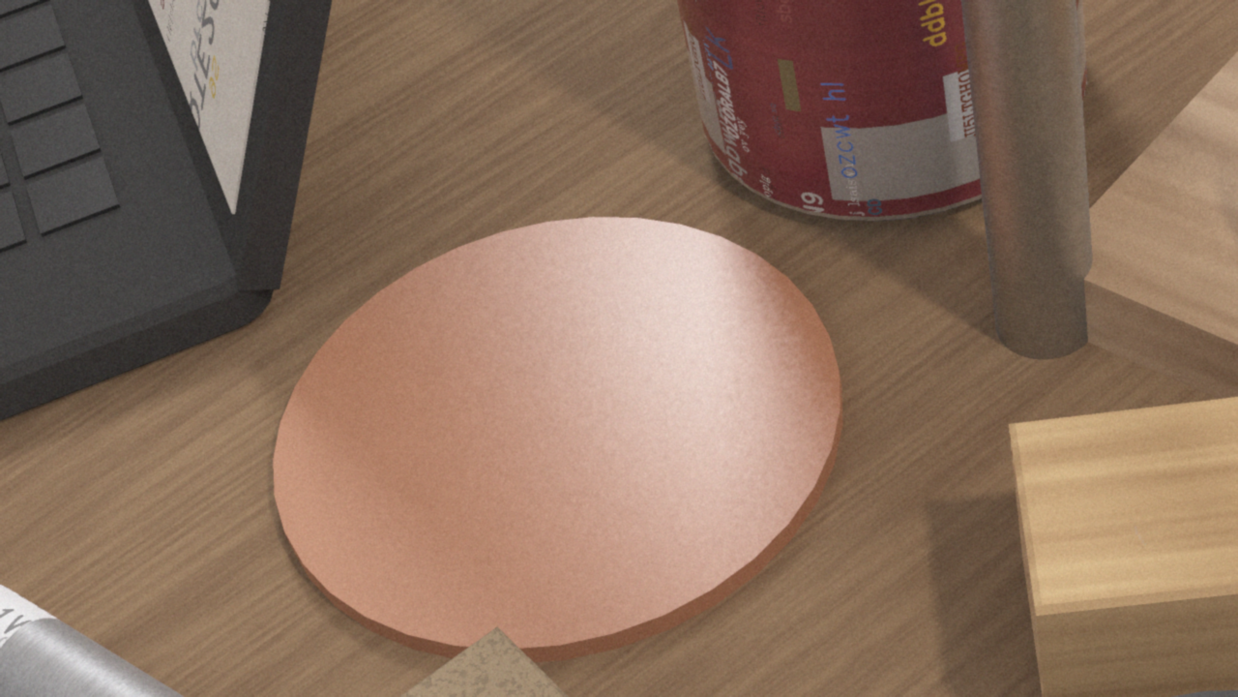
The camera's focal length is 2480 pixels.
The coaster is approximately 3.9 inches in width.
